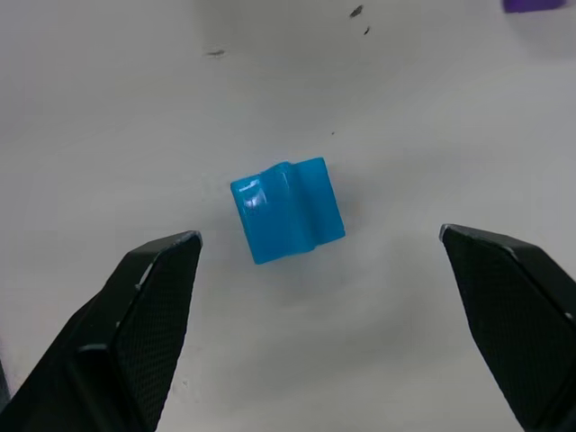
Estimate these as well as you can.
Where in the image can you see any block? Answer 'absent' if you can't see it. (x=288, y=209)
